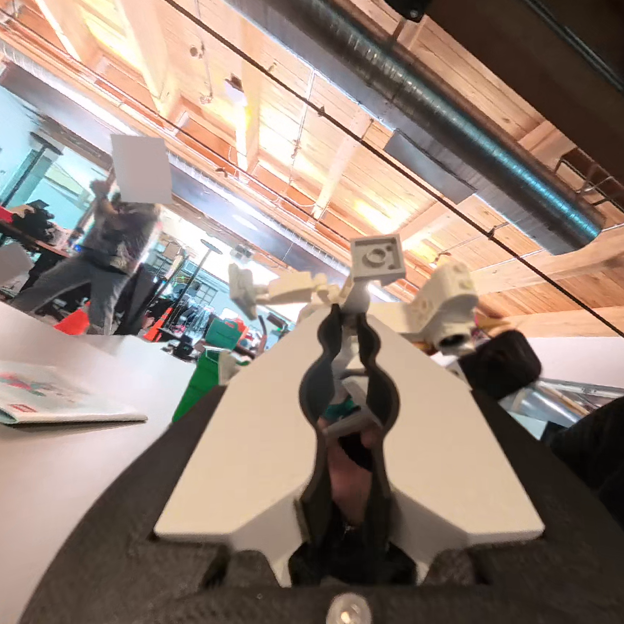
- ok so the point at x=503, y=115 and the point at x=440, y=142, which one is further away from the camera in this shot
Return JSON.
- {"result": "point at x=503, y=115"}
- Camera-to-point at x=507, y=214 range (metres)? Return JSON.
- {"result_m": 2.78}
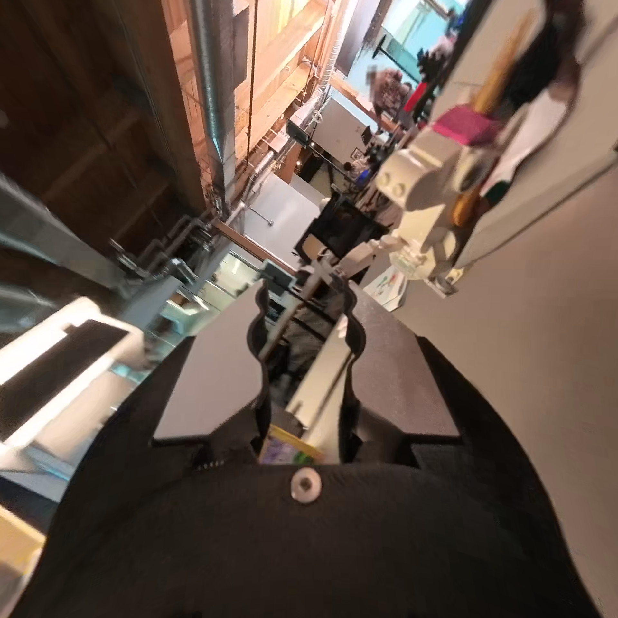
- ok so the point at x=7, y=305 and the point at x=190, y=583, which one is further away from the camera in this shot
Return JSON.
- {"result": "point at x=7, y=305"}
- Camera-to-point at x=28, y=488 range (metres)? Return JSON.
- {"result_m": 1.55}
